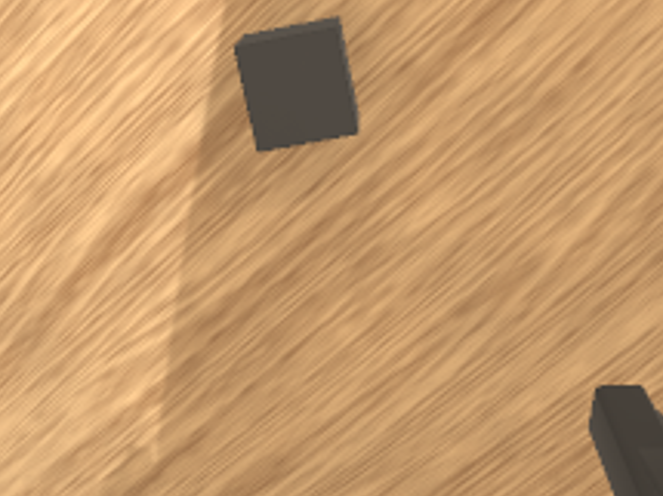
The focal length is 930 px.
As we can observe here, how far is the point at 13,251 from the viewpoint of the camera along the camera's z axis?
0.374 m

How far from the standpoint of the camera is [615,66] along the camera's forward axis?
1.101 feet

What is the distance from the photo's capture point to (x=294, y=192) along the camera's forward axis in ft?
1.179

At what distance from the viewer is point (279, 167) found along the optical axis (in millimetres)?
356

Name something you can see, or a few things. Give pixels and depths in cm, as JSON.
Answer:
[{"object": "block", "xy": [297, 84], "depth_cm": 31.4}]
